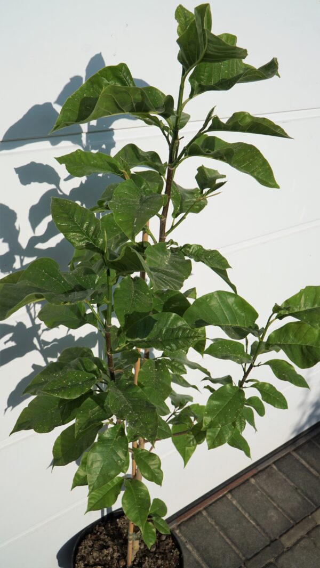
The green leaf near (x=235, y=157) and the spot at pixel (x=43, y=122) sit about 0.38 m from each other.
The estimated depth of the plant stem near (x=109, y=327) from the camera is 1.25 m.
The segment joining the grey paving stone near (x=237, y=527) and the plant stem near (x=109, y=327) has a length of 1.06 m.
Of the grey paving stone near (x=237, y=527) and the green leaf near (x=235, y=157), the lower depth value goes to the green leaf.
From the viewpoint of this photo, the spot at pixel (x=42, y=445) is 1.65 m away.
